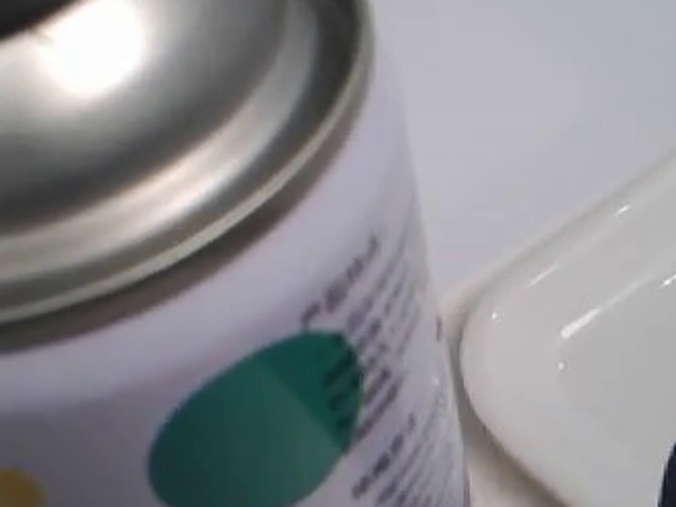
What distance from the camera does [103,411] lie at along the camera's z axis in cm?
7.4

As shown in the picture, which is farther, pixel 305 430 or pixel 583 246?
pixel 583 246

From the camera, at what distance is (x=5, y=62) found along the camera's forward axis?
69 mm

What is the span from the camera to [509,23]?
30.9 centimetres

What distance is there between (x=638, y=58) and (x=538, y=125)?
3.6cm

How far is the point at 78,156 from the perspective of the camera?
0.07 meters

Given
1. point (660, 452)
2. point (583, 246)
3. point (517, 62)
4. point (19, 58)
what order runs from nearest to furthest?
point (19, 58)
point (660, 452)
point (583, 246)
point (517, 62)

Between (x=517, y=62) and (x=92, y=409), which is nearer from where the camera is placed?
(x=92, y=409)

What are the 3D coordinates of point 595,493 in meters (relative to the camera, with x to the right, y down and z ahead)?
(0.048, 0.045, 0.192)

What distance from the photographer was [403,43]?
1.025ft

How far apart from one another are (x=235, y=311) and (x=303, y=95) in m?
0.02

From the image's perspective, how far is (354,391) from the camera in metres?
0.09

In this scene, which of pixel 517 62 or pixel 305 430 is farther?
pixel 517 62

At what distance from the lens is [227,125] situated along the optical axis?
7.4 cm

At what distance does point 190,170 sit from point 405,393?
0.04 m

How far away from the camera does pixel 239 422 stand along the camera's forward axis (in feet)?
0.26

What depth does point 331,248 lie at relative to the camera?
0.08 meters

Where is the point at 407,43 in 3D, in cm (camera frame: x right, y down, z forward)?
(2.1, -6.3, 31.2)

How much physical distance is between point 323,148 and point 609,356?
0.16 meters

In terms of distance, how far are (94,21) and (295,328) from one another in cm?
2.7

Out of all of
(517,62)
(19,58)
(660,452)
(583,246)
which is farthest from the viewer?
(517,62)

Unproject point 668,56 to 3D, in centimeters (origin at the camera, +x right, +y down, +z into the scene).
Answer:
(8.8, -5.3, 28.6)
